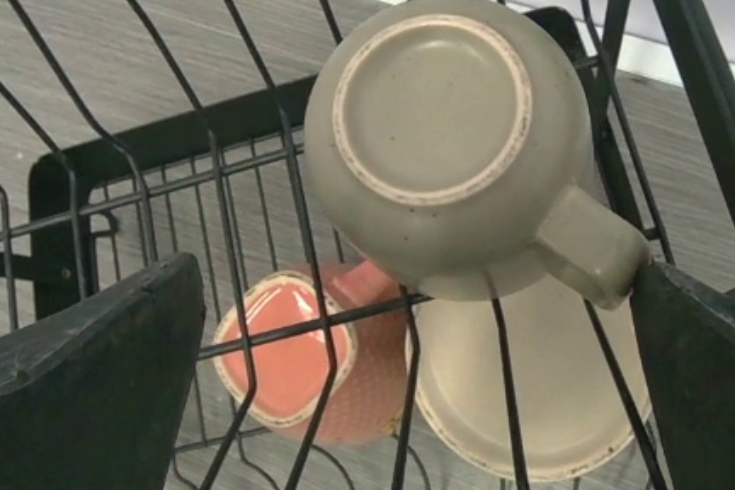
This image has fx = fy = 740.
lateral correction for the pink mug at column 291, row 359 = Left 0.045 metres.
lateral correction for the handle at column 591, row 244 = Right 0.033 metres.
lateral correction for the beige-grey mug at column 446, row 121 = Right 0.006 metres.
the pink mug at column 291, row 359 approach depth from the gripper tips = 0.037 metres.
